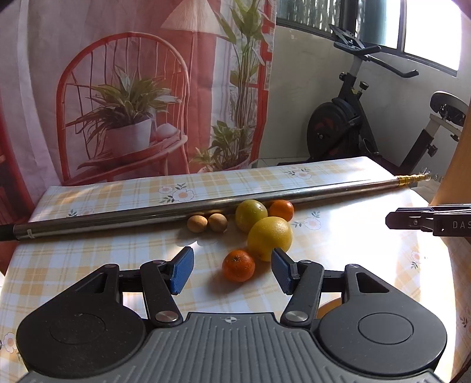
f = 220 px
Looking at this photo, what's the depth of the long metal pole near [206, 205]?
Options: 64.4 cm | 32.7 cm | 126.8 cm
32.7 cm
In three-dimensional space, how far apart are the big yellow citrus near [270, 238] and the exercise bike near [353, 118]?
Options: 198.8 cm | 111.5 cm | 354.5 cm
111.5 cm
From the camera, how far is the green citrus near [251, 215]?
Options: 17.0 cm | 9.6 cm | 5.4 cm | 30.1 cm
30.1 cm
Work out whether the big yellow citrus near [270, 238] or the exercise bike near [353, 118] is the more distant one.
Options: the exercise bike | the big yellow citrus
the exercise bike
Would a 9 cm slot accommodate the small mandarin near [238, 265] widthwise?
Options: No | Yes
Yes
